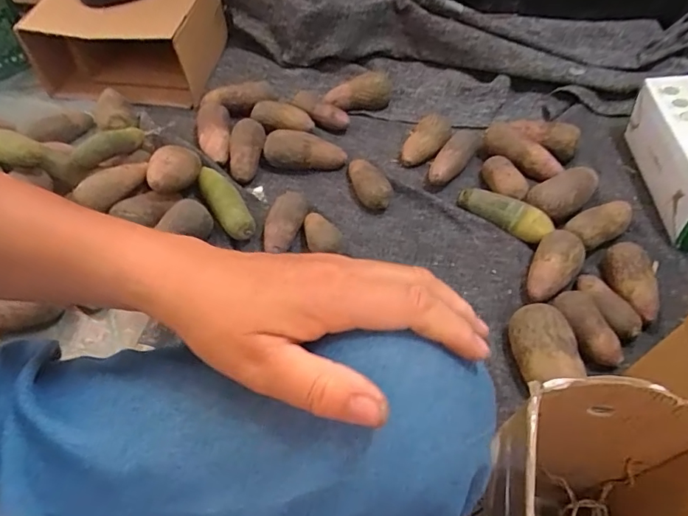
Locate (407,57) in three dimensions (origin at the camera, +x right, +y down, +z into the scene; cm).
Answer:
(16.8, -52.9, 129.2)

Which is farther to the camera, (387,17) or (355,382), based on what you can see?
(387,17)

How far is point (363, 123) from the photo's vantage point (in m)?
1.15

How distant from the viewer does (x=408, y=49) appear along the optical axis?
1.27 metres

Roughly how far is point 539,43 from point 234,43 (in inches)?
31.47

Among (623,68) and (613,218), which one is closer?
(613,218)

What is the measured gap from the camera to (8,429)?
276 millimetres

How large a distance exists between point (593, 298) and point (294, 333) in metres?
0.73

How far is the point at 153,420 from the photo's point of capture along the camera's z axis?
23.7 centimetres

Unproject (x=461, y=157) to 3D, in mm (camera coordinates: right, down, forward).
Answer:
(239, -205, 995)

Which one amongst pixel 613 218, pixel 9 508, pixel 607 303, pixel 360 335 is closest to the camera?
pixel 360 335

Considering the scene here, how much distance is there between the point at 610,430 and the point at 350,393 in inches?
12.16

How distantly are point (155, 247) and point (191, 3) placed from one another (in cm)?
113.8

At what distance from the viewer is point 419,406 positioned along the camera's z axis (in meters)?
0.20

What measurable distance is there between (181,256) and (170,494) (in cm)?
11.1

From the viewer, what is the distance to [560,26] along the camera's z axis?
125.5cm

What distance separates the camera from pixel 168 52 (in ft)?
3.51

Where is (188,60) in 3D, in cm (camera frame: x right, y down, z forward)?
(-38.4, -48.9, 120.8)

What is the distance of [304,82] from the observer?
1.26m

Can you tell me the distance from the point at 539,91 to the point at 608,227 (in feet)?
1.54

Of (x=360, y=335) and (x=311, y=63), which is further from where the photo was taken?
(x=311, y=63)

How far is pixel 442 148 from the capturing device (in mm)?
1024

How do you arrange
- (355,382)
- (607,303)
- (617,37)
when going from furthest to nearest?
(617,37) > (607,303) > (355,382)
